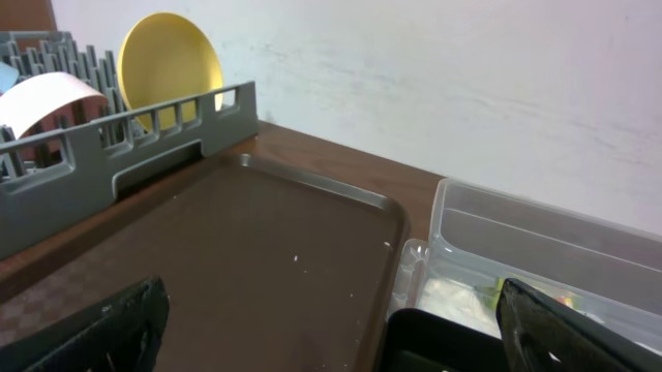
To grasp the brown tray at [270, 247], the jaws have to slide left.
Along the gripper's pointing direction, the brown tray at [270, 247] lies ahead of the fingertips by 9.3 inches.
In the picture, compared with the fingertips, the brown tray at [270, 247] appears higher.
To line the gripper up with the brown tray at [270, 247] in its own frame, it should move 2.6 inches left and 5.7 inches down.
